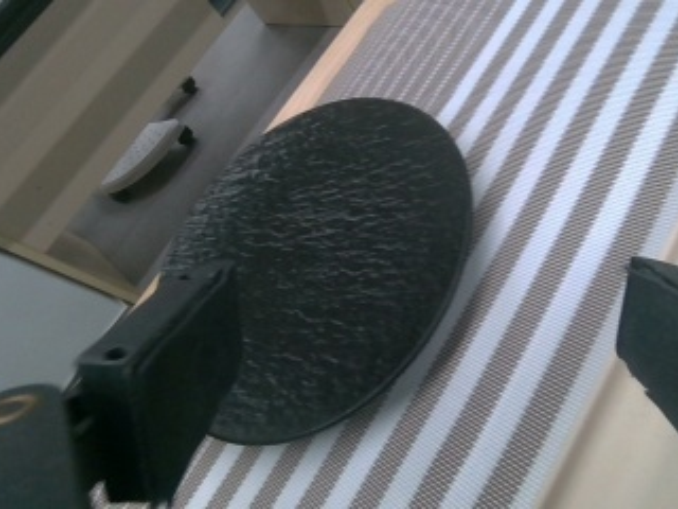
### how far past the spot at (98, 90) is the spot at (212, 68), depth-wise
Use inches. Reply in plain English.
The depth of the spot at (212, 68) exceeds that of the spot at (98, 90) by 31.6 in.

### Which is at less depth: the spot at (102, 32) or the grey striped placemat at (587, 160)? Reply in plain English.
Between the spot at (102, 32) and the grey striped placemat at (587, 160), the one more in the foreground is the grey striped placemat at (587, 160).

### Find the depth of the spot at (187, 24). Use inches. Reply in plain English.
Looking through the camera, the spot at (187, 24) is about 49.7 in away.

